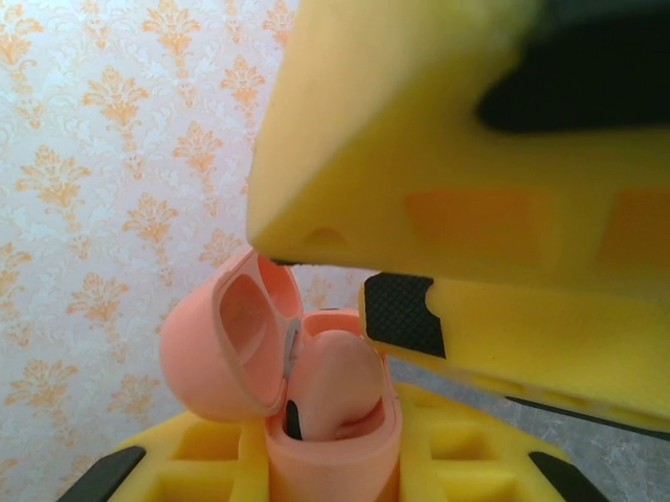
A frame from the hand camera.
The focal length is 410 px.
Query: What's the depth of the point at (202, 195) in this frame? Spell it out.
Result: four hundred sixty-nine millimetres
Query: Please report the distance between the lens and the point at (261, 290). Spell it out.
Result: eighty-two millimetres
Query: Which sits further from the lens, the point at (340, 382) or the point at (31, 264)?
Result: the point at (31, 264)
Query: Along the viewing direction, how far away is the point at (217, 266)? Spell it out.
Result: five hundred three millimetres
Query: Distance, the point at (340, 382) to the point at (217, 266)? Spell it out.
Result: four hundred sixty-three millimetres
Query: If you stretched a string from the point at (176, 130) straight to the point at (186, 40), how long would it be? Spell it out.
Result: ninety-one millimetres
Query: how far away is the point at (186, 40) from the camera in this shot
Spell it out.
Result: four hundred twenty millimetres
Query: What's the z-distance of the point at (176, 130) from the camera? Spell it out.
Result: four hundred thirty-three millimetres
